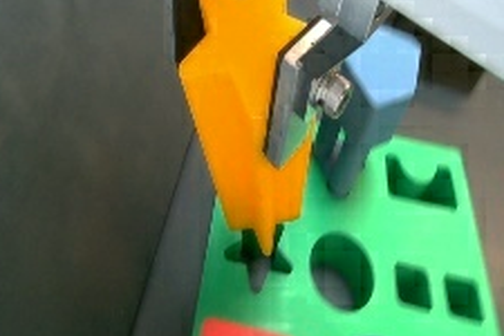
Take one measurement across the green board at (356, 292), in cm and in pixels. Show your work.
True size: about 23.2 cm
Edge pixels: (200, 292), (489, 292)
Size in pixels = 489 - 200 = 289 px
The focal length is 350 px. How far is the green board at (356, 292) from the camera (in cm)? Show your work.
Depth = focal length * true size / size in pixels = 350 * 23.2 / 289 = 28.1 cm
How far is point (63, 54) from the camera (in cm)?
30.4
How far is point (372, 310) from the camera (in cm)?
27.3
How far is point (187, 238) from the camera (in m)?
0.355
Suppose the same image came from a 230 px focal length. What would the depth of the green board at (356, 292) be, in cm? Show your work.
Depth = focal length * true size / size in pixels = 230 * 23.2 / 289 = 18.5 cm
